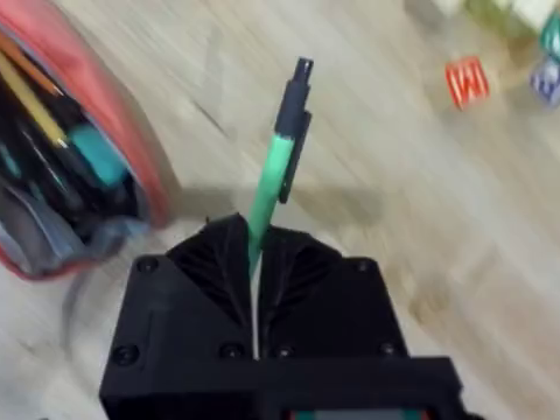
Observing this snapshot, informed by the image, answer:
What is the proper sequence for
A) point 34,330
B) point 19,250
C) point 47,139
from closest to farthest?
point 19,250 → point 47,139 → point 34,330

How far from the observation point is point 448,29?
35.0 cm

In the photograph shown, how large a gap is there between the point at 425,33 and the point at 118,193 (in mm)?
267

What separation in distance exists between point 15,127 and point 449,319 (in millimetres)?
353

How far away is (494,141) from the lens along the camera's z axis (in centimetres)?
36.3

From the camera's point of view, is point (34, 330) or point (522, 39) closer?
point (34, 330)

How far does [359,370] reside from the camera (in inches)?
4.09

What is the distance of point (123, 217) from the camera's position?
0.268 metres

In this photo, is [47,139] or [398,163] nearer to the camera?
[47,139]

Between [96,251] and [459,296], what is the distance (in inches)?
11.20

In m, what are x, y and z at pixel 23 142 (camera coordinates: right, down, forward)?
(-0.164, -0.043, 0.263)

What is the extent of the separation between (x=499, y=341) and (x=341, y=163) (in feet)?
0.665

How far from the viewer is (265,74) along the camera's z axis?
0.323 meters

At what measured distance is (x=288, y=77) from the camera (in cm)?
32.6

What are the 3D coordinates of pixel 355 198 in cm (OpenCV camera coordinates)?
(5.9, -0.9, 34.1)

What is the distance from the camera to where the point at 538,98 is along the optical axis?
14.57 inches

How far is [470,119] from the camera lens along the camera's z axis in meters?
0.358

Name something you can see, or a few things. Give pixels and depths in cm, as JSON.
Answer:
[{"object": "green pen", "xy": [272, 175], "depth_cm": 19.7}]
